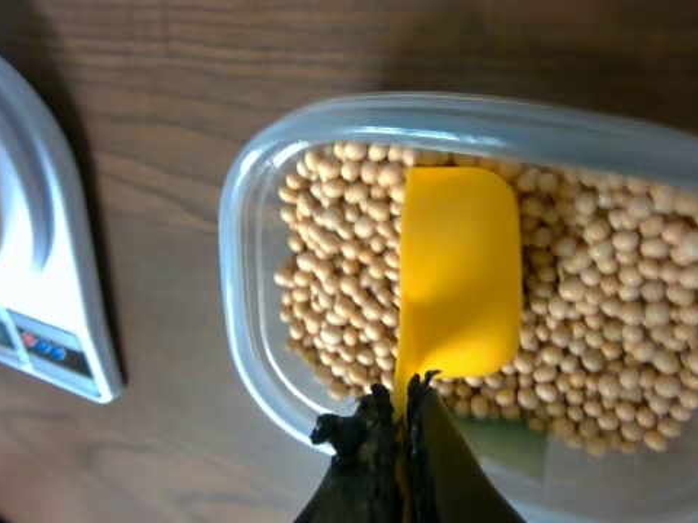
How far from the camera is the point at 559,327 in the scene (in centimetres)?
14.4

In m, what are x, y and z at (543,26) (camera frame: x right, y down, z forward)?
(0.067, -0.080, 0.155)

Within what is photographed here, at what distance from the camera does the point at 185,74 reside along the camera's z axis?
22.5cm

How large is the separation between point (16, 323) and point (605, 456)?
0.353 metres

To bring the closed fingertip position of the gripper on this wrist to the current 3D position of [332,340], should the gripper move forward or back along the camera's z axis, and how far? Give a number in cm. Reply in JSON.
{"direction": "forward", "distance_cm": 7.5}

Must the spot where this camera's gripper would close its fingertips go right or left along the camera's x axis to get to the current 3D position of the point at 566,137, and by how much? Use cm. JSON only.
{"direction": "right", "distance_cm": 4.3}

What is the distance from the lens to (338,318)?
0.553 ft

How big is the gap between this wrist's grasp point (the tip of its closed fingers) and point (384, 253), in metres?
0.073

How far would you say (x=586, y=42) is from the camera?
152 mm

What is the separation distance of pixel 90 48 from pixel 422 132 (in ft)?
0.674

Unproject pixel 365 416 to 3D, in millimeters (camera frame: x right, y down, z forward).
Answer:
(3, 28, 86)

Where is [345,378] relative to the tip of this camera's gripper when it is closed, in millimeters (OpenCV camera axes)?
(-8, 8, 77)

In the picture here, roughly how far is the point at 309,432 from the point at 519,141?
11.9 centimetres

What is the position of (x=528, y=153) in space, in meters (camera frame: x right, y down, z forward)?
(0.045, -0.027, 0.114)

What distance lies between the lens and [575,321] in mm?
142

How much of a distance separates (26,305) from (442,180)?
296mm

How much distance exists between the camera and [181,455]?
33.9 cm

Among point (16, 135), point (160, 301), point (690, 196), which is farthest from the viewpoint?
point (160, 301)

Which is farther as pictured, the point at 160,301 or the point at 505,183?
the point at 160,301

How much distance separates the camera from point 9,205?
0.832 feet

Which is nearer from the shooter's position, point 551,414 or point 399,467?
point 399,467

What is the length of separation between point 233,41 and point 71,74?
0.105m

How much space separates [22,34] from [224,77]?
0.423ft

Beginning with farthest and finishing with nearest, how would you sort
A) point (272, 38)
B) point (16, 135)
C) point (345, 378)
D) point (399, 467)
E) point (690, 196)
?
point (16, 135) > point (272, 38) > point (345, 378) > point (690, 196) > point (399, 467)

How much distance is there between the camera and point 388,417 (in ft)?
0.277

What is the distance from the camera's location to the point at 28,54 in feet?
0.862

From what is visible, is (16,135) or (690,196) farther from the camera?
(16,135)
